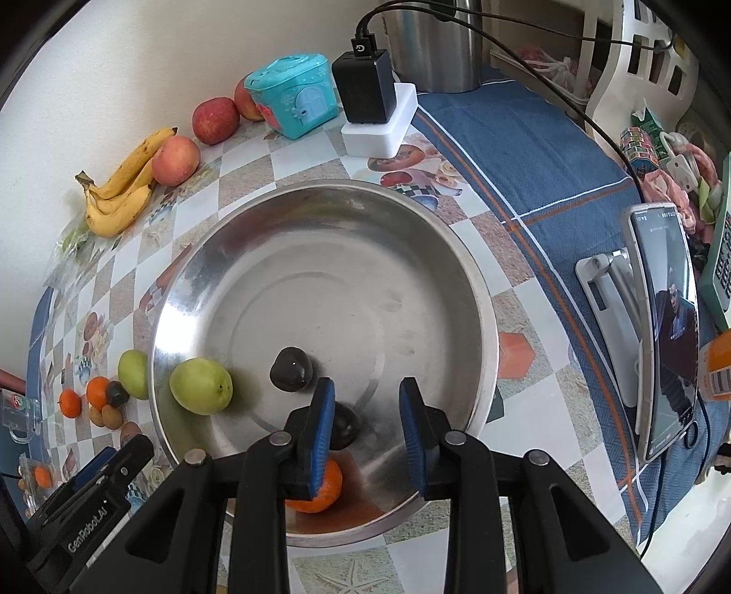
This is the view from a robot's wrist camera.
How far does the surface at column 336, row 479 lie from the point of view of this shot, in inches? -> 5.0 inches
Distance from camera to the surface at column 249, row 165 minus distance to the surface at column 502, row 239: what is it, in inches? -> 3.4 inches
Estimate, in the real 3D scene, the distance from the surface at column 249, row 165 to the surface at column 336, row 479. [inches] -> 12.0 inches
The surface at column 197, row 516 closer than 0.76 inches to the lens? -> No
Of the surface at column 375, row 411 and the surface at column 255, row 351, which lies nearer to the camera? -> The surface at column 375, row 411
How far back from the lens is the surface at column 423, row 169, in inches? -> 8.3 inches
